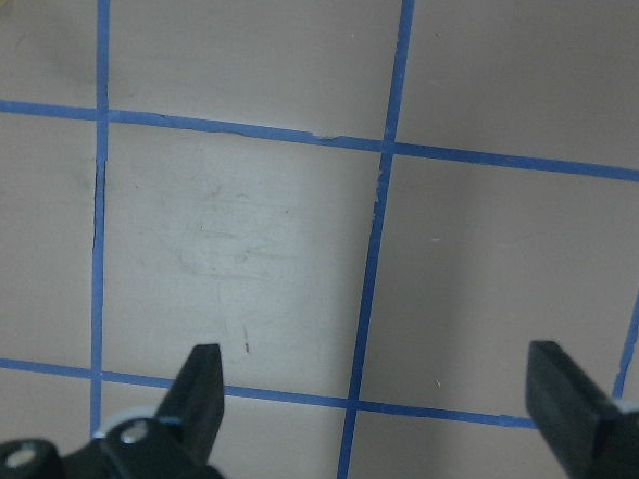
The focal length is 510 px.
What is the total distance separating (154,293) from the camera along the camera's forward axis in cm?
45.8

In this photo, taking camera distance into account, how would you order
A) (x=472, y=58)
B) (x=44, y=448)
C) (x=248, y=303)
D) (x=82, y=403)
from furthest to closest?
(x=82, y=403) → (x=248, y=303) → (x=472, y=58) → (x=44, y=448)

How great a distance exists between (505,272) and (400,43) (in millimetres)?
212

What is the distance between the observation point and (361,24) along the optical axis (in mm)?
399

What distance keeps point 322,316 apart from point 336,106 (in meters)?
0.18

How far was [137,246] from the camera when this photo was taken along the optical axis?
1.474 ft

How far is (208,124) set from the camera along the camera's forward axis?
423 mm

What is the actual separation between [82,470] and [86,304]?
40.0 cm

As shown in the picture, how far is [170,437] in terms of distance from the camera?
4.04 inches

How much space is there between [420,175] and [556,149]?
11.4 cm

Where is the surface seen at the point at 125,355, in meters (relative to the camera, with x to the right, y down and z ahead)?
(-0.177, 0.106, 0.473)

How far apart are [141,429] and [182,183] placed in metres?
0.35

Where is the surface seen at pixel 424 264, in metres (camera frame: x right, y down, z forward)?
(0.091, 0.022, 0.440)

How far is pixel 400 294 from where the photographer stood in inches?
17.60

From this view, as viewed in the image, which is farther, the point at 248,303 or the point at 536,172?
the point at 248,303

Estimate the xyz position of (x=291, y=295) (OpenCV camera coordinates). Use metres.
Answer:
(-0.024, 0.050, 0.453)

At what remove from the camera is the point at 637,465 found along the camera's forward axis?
8.5 cm

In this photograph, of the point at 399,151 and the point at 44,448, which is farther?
the point at 399,151

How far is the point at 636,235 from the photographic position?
42.4 cm

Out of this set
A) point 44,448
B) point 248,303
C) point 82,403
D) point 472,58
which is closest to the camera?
point 44,448

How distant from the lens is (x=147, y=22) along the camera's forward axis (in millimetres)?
407

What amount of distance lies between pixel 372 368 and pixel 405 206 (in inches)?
5.97
